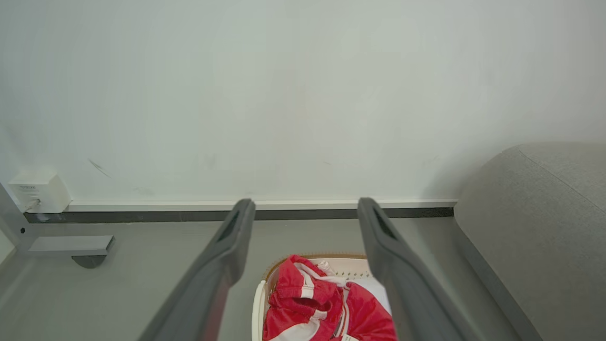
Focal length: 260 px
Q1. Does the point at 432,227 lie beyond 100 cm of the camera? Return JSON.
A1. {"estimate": false}

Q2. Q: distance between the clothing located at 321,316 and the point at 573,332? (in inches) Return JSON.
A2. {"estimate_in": 15.8}

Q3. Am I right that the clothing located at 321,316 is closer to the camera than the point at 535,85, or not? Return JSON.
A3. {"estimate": true}

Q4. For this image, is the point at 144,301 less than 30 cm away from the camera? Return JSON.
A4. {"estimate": false}

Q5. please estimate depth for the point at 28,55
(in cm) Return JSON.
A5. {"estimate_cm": 46.2}

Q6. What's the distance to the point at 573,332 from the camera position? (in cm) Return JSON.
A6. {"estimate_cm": 37.1}

